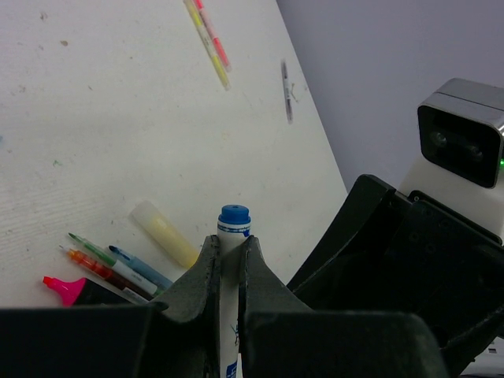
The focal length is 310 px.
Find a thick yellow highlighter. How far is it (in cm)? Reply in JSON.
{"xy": [146, 214], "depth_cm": 31.6}
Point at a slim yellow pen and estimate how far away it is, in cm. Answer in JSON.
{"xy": [194, 15], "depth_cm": 45.6}
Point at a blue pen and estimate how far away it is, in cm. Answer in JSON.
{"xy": [144, 269], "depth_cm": 29.1}
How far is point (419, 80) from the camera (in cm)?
63.4
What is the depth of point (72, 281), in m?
0.249
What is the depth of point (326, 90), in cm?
74.4
